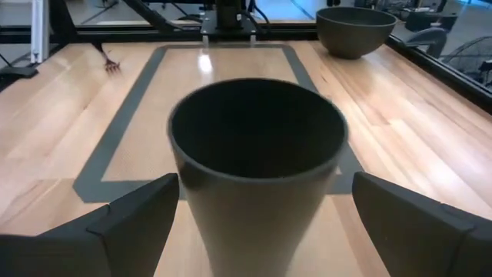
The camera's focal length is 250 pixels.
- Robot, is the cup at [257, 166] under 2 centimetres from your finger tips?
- No
